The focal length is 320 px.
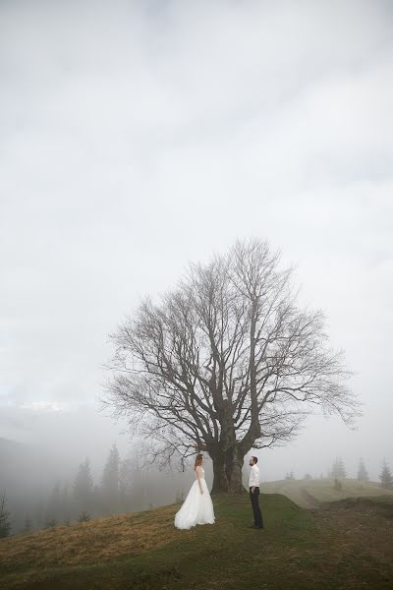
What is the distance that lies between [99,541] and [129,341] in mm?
10605

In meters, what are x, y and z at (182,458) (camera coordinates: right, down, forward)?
(-0.86, 9.88, 19.59)

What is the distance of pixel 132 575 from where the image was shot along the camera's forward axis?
26.1 feet

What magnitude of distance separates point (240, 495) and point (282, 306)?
11.4 meters

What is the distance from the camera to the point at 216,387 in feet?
68.2

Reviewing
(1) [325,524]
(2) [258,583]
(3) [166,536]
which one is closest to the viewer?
(2) [258,583]

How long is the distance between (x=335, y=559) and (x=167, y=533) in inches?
235

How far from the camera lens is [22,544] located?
12781mm

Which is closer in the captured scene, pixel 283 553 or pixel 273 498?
pixel 283 553

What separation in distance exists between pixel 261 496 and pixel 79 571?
1182 cm

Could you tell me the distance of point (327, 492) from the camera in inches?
1336

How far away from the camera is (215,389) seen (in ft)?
67.7

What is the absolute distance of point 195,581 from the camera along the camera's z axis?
24.8 feet

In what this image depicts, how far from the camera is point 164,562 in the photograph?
873 cm

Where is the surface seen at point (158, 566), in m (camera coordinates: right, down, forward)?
(-0.98, 7.06, 8.44)

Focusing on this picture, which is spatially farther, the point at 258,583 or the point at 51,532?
the point at 51,532

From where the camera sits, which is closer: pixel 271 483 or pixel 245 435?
pixel 245 435

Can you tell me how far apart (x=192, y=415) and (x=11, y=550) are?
1074cm

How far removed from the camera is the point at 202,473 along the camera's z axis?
13430 millimetres

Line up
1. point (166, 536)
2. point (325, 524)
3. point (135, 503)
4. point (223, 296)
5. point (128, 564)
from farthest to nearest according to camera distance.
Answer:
1. point (135, 503)
2. point (223, 296)
3. point (325, 524)
4. point (166, 536)
5. point (128, 564)

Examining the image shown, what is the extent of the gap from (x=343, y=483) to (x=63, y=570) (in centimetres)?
4566

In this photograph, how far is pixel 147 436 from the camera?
19406 mm

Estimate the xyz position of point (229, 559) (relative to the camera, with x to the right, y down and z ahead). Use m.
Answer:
(0.92, 7.35, 9.05)
